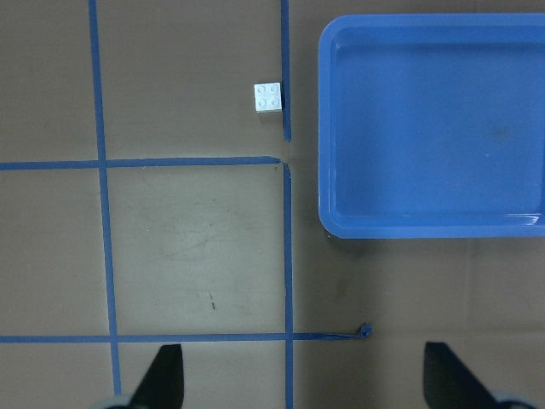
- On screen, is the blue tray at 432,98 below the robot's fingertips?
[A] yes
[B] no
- [B]
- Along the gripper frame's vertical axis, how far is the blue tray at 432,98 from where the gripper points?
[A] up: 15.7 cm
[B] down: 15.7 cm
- [A]
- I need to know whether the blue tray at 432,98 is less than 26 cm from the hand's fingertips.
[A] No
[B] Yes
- [A]
